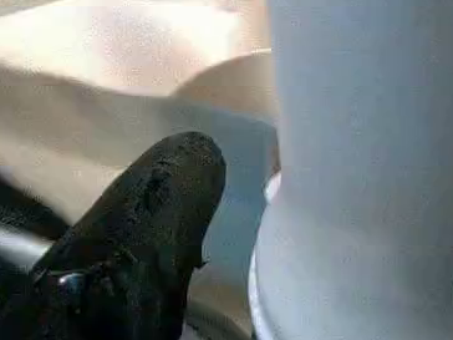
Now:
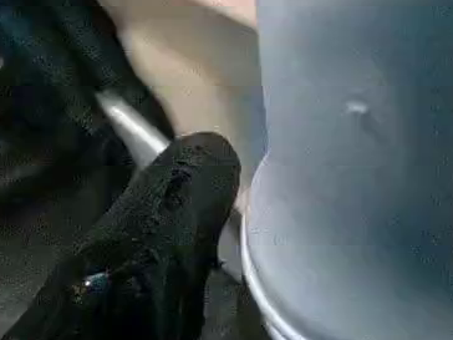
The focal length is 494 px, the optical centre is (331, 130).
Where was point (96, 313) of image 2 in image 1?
on the gripper
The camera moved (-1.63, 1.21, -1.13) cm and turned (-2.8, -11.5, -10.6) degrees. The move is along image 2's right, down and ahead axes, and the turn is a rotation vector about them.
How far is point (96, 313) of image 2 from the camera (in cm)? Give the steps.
Same point in image 1: it moves with the camera, so can't triangulate
Depth by eye ≈ 5.8 cm
